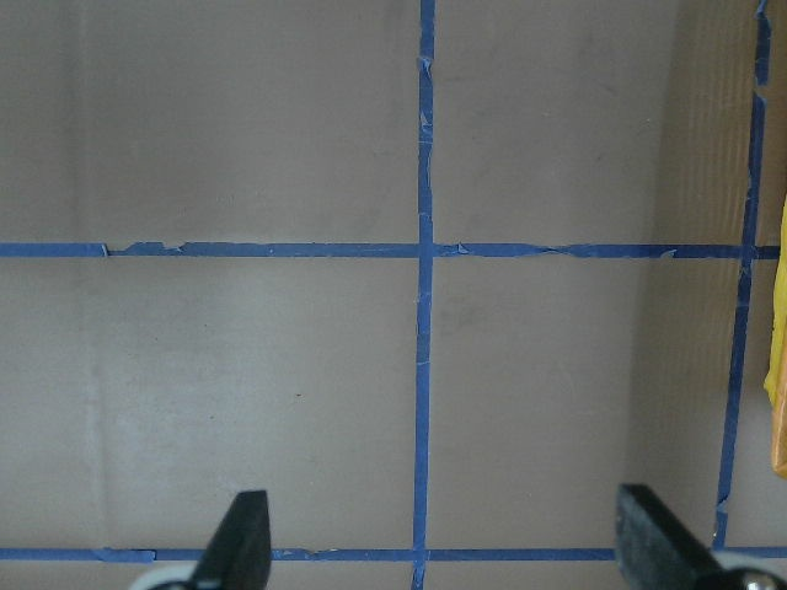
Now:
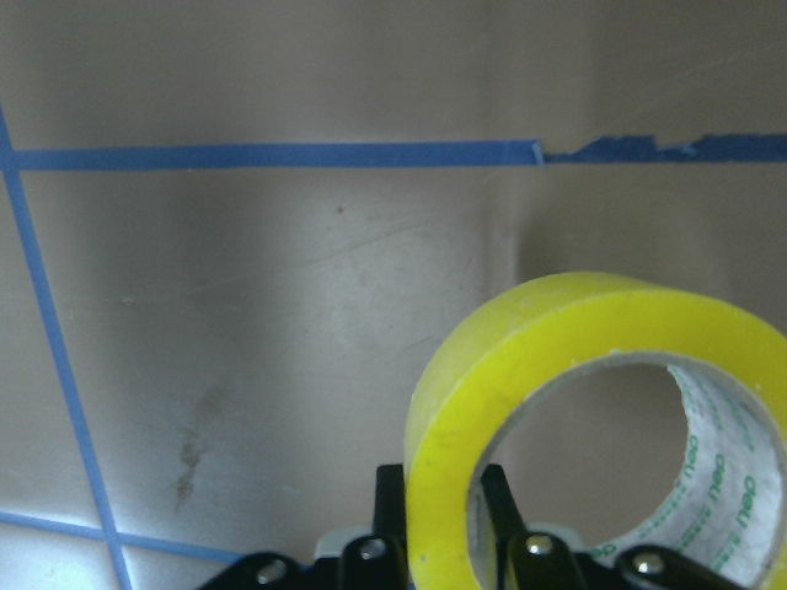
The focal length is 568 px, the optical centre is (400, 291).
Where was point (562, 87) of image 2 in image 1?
[113, 217]
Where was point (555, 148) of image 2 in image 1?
[113, 247]
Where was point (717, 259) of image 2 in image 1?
[202, 306]
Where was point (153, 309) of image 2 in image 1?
out of view
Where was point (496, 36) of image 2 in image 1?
[77, 190]
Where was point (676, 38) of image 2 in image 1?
[165, 196]
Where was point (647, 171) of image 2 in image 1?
[161, 260]
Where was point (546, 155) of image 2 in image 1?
[109, 251]
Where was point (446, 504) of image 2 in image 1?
out of view
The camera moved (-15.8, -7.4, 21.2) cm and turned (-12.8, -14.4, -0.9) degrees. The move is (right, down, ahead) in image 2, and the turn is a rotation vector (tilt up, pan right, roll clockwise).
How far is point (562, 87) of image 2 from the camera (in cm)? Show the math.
Match in image 1: (113, 217)
Lens distortion: small
Corrected for the turn = (113, 217) rotated by (12.8, 14.4, 0.9) degrees = (267, 91)
Parallax in x = 267 - 562 = -295 px
Pixels from centre = 267 - 400 = -133 px
Depth = (focal length · move right - pixels from centre · move ahead) / parallax = (568 · (-15.8) - (-133) · 21.2) / (-295) = (-8974.4 - (-2819.6)) / (-295) = -6154.8 / (-295) = 20.9 cm
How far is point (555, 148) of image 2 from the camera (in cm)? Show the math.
Match in image 1: (113, 247)
Lens distortion: small
Corrected for the turn = (113, 247) rotated by (12.8, 14.4, 0.9) degrees = (269, 121)
Parallax in x = 269 - 555 = -286 px
Pixels from centre = 269 - 400 = -131 px
Depth = (focal length · move right - pixels from centre · move ahead) / parallax = (568 · (-15.8) - (-131) · 21.2) / (-286) = (-8974.4 - (-2777.2)) / (-286) = -6197.2 / (-286) = 21.7 cm
